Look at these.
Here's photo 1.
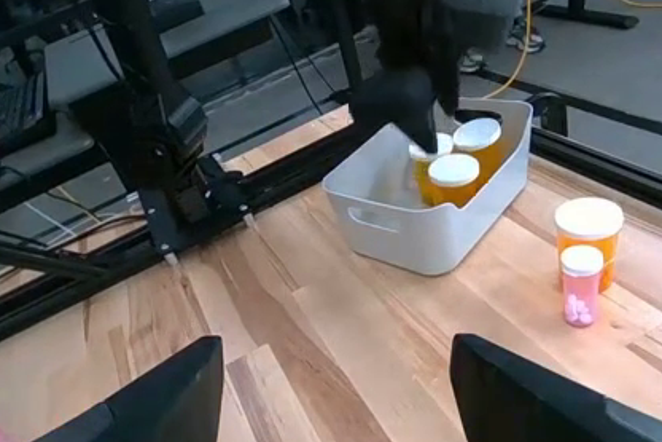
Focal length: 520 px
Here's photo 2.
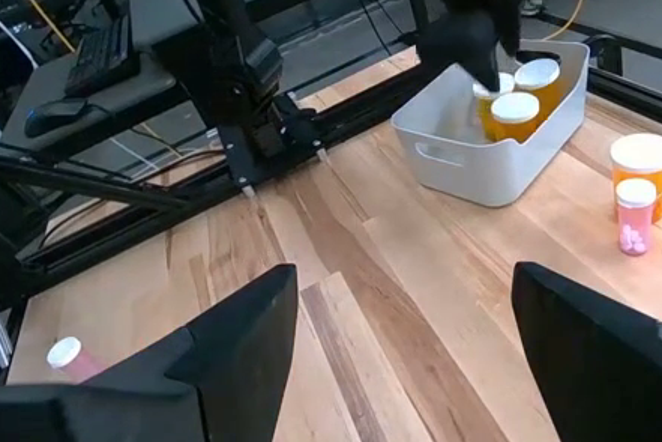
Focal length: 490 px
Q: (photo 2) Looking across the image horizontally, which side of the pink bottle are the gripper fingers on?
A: Left.
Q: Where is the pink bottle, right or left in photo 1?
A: Right.
